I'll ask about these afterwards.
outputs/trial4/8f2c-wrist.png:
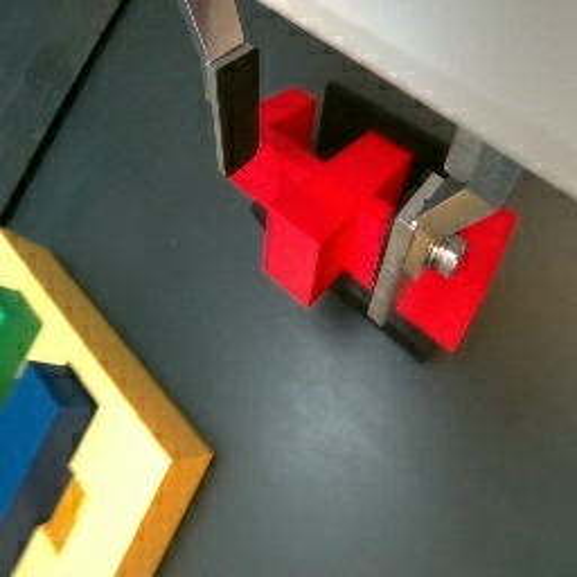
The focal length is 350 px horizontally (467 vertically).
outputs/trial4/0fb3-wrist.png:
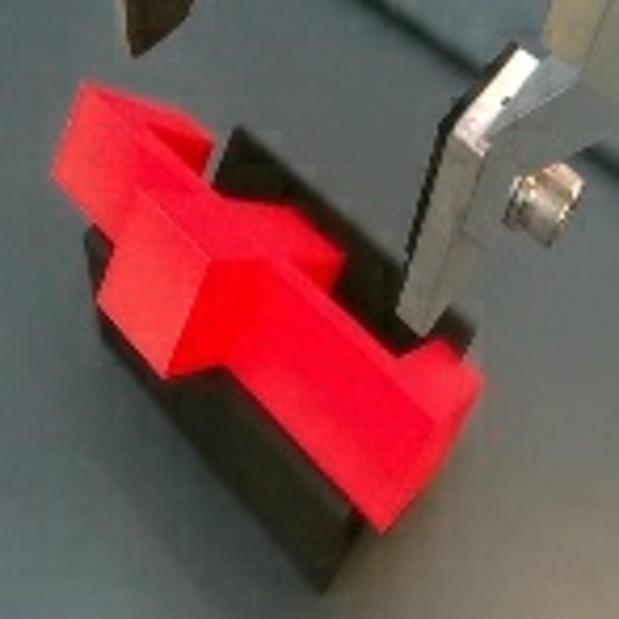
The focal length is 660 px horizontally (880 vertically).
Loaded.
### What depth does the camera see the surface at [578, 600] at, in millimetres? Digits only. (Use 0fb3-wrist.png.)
246

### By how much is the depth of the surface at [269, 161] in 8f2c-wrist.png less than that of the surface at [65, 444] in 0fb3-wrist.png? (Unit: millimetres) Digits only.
45

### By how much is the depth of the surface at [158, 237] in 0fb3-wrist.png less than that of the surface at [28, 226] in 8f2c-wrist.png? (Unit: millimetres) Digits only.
175

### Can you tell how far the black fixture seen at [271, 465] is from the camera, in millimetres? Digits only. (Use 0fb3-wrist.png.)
211

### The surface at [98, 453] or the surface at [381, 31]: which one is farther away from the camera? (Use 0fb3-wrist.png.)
surface at [381, 31]

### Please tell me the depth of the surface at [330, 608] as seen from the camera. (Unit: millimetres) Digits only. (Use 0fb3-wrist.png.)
233

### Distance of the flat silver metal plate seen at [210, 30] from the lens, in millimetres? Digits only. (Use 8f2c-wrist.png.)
138

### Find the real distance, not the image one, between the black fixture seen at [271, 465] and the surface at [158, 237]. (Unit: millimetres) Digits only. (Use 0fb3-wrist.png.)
66

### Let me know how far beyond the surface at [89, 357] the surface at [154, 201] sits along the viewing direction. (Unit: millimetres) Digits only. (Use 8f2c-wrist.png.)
79

